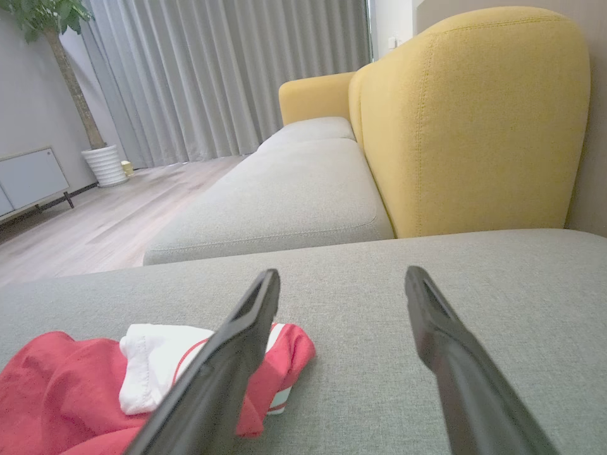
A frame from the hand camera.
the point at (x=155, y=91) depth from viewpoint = 152.0 inches
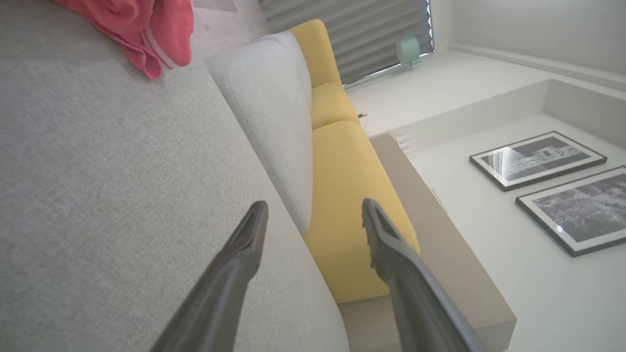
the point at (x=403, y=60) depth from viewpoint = 120.2 inches
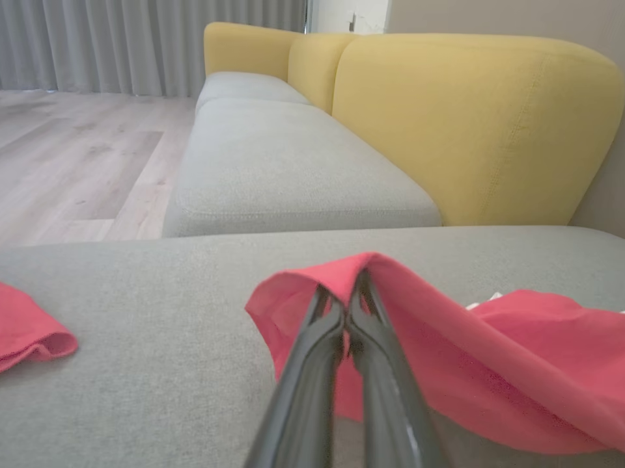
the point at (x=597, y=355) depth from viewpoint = 7.7 inches
